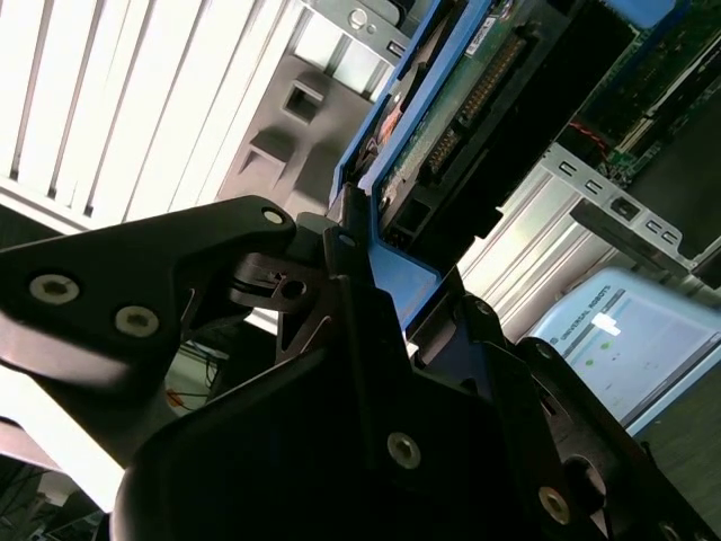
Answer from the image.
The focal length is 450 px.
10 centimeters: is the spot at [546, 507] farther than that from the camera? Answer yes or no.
no
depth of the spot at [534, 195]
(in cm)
Somewhere near 46.0 centimeters.
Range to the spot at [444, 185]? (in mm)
It's 127 millimeters away.
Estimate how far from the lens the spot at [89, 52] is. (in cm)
Around 40.7 centimeters.
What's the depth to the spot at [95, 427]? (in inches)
Its depth is about 2.5 inches.
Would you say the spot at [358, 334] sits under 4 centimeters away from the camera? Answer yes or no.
no
